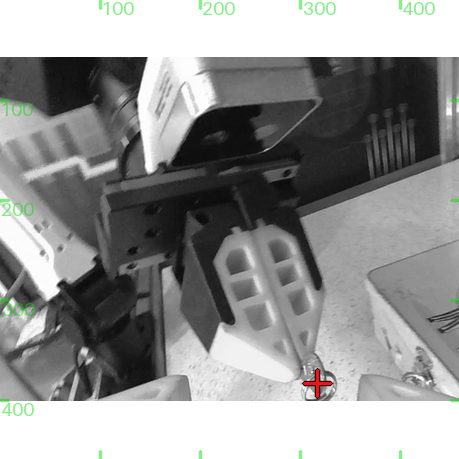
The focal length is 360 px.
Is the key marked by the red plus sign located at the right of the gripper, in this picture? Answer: yes
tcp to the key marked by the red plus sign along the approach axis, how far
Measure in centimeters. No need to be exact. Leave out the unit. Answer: 4
